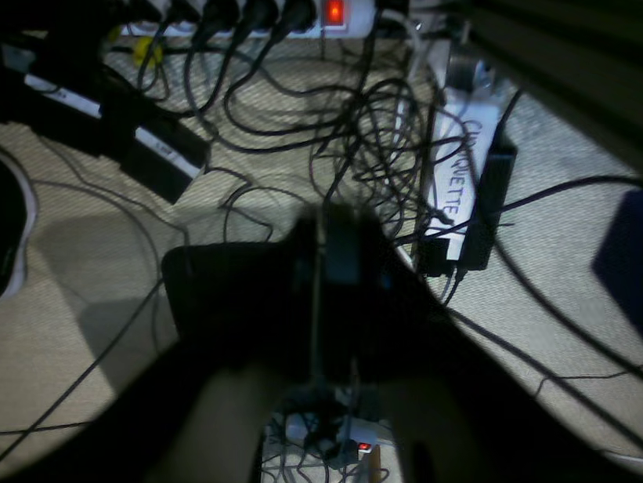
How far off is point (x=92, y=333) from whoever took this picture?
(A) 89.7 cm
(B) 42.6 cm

A

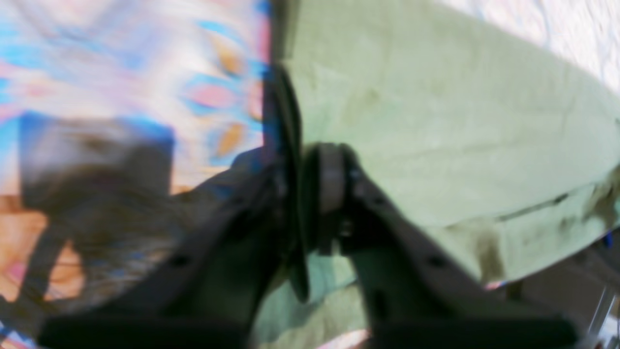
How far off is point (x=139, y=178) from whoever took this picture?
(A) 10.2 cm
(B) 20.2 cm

A

